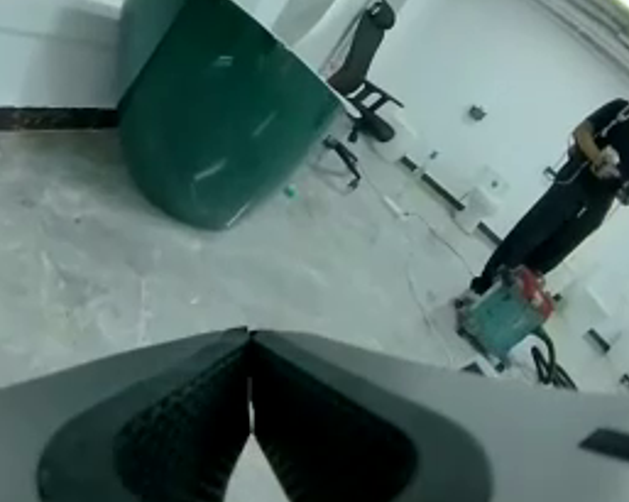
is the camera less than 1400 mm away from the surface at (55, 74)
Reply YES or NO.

YES

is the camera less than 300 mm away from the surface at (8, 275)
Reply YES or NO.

NO

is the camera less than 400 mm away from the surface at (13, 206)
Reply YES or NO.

NO

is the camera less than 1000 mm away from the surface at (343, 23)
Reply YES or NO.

NO

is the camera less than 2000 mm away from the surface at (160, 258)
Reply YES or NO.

YES

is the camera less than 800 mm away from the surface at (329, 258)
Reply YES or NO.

NO

